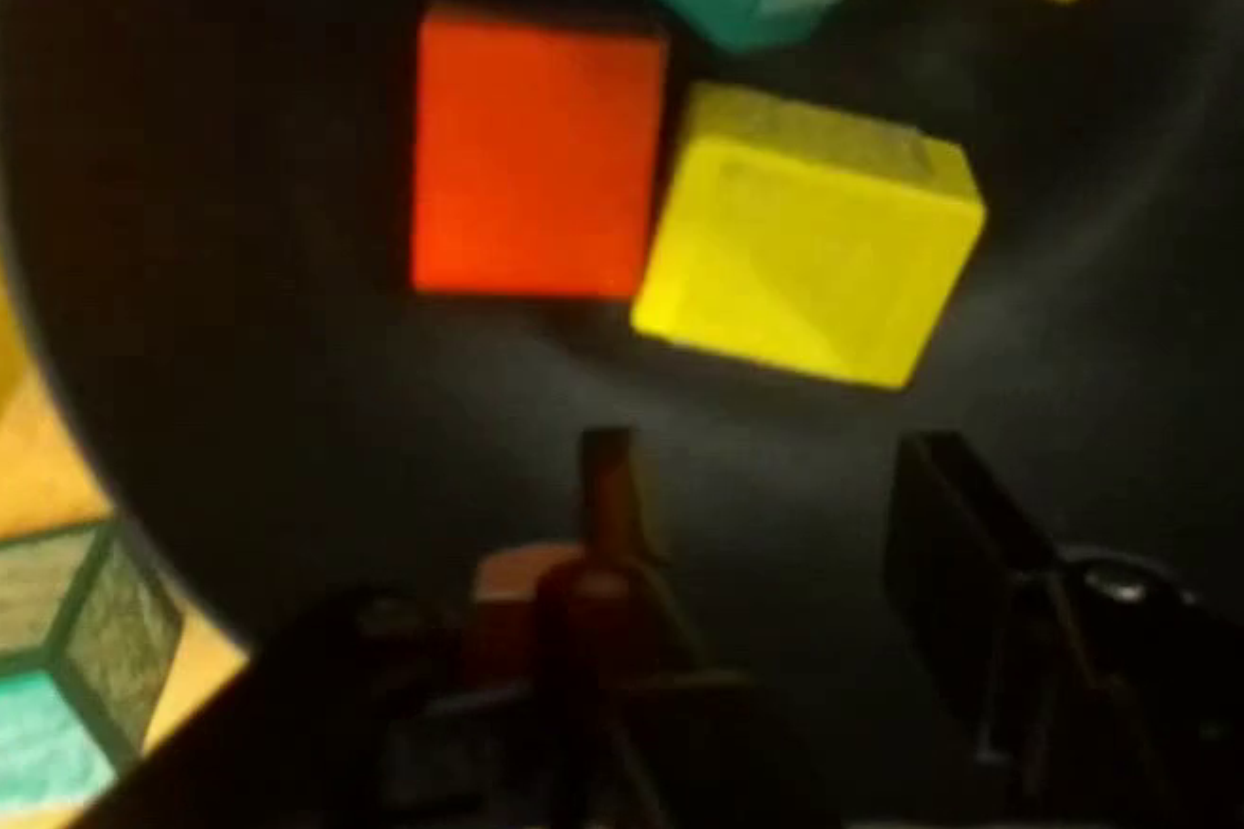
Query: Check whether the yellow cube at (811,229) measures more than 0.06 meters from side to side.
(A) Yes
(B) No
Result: B
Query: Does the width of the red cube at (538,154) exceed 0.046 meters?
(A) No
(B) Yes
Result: A
